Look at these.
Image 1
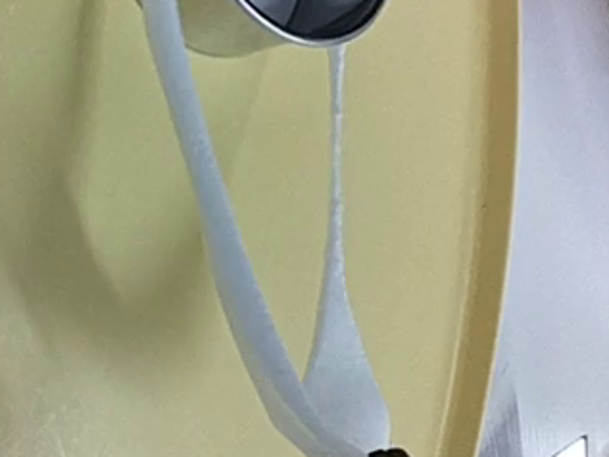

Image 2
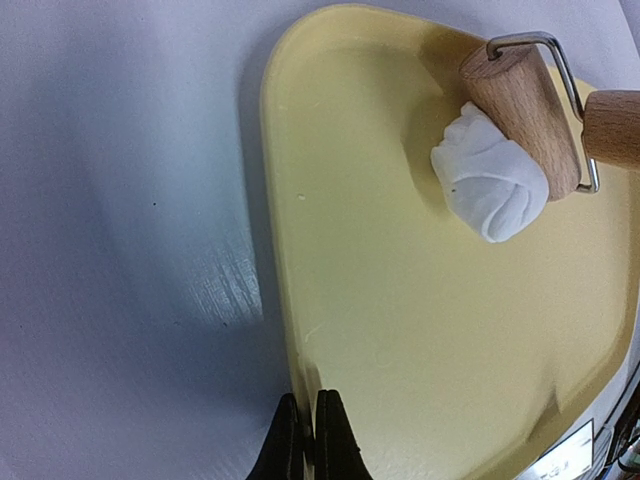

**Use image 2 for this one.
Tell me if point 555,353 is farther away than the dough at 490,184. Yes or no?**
Yes

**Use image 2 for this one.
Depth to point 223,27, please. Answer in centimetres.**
Approximately 8.5cm

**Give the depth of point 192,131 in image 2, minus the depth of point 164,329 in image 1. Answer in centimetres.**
-7.1cm

